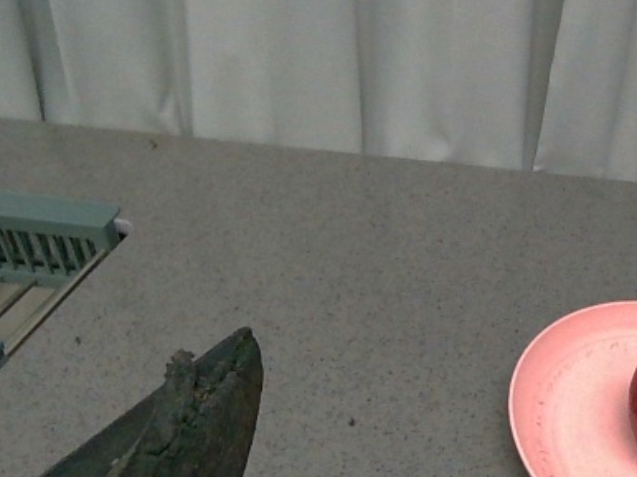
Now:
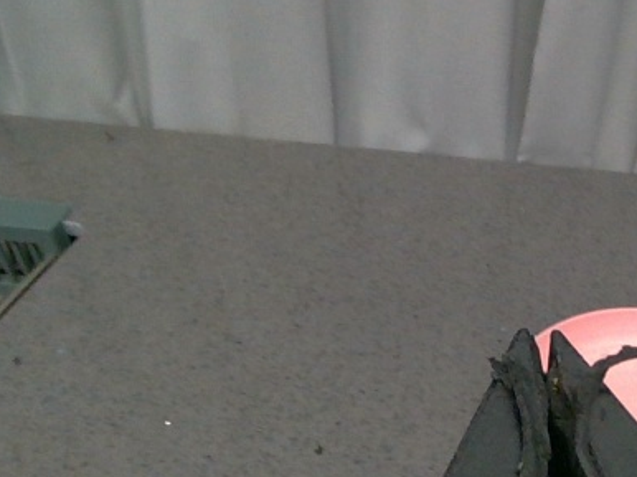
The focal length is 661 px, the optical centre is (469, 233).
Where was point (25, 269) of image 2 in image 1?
[77, 264]
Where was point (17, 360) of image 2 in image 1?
[78, 339]
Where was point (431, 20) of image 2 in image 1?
[455, 38]
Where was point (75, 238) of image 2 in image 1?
[124, 235]
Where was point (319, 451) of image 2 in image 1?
[352, 423]
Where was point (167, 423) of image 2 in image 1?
hidden
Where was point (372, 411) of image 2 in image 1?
[399, 390]
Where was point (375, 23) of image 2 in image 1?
[402, 40]
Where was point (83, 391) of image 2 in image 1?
[138, 368]
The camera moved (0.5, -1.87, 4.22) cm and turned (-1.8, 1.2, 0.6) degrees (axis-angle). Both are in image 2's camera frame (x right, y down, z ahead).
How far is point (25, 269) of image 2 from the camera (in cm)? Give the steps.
Same point in image 1: (77, 264)
Lens distortion: small
Corrected for the turn = (77, 264) rotated by (1.8, -1.2, -0.6) degrees = (59, 248)
Shift in x = 59 - 25 = 34 px
Pixels from centre = 59 - 469 = -410 px
Depth = (focal length × move right - pixels from centre × move ahead) / shift = (661 × 0.5 - (-410) × 4.22) / 34 = (330.5 - (-1730.2)) / 34 = 2060.7 / 34 = 60.6 cm
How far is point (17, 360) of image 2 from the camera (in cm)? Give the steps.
Same point in image 1: (78, 339)
Lens distortion: small
Corrected for the turn = (78, 339) rotated by (1.8, -1.2, -0.6) degrees = (62, 323)
Shift in x = 62 - 17 = 45 px
Pixels from centre = 62 - 469 = -407 px
Depth = (focal length × move right - pixels from centre × move ahead) / shift = (661 × 0.5 - (-407) × 4.22) / 45 = (330.5 - (-1717.54)) / 45 = 2048.04 / 45 = 45.5 cm
